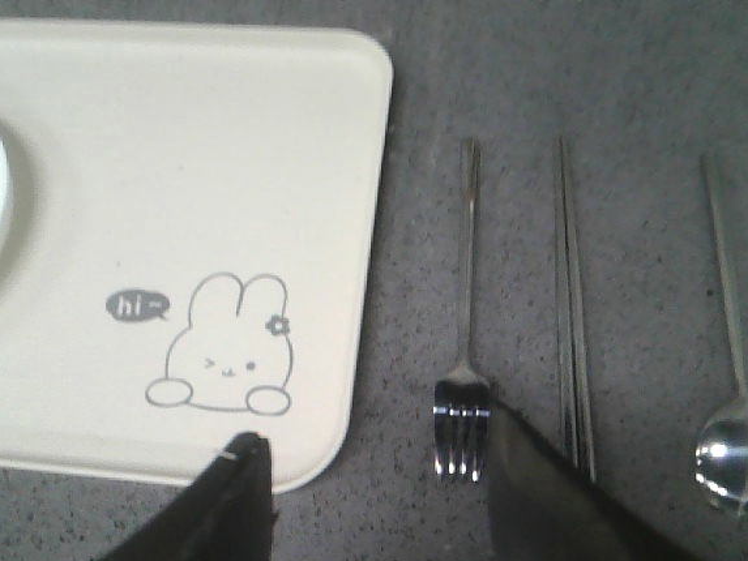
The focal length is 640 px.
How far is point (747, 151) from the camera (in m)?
0.334
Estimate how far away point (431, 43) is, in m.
0.381
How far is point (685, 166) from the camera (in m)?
0.333
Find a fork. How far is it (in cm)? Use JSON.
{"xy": [462, 392], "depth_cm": 28.9}
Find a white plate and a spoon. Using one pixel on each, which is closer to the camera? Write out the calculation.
White plate: pixel (167, 309), depth ≈ 31.7 cm
Spoon: pixel (742, 475), depth ≈ 26.8 cm
Depths: 26.8 < 31.7
Answer: spoon
